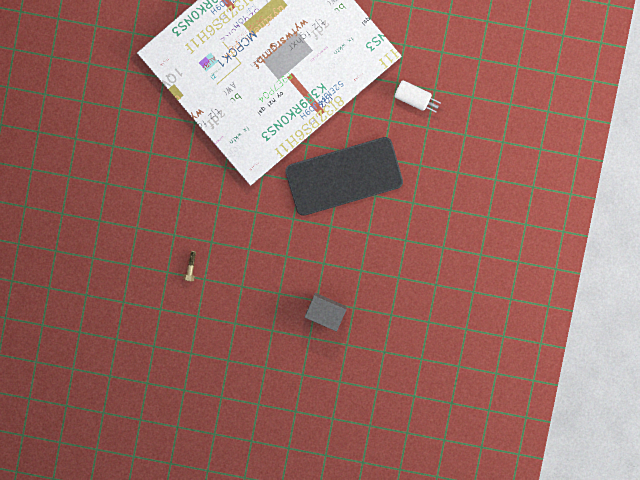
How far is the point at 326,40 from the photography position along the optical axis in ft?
7.758

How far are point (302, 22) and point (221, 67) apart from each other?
121mm

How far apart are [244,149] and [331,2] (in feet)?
0.729

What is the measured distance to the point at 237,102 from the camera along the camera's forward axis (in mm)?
2373

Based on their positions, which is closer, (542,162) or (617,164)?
(542,162)

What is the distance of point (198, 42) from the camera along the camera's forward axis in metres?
2.369

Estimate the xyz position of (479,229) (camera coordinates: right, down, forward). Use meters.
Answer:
(0.211, -0.014, 2.399)

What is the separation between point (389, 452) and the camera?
242.4 centimetres

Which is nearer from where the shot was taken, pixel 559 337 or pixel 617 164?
pixel 559 337

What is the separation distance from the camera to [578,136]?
2.386 m

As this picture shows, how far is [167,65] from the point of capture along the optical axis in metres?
2.372

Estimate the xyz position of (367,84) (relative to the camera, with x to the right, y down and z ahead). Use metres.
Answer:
(0.062, -0.203, 2.368)

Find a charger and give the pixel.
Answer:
[414, 96]

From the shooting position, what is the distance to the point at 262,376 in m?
2.420

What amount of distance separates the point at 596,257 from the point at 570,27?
89.4 cm

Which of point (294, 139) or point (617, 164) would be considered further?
point (617, 164)

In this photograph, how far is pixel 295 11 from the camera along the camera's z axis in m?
2.363

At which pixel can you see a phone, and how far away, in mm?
[344, 176], 2390 mm

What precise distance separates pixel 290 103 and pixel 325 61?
0.234ft
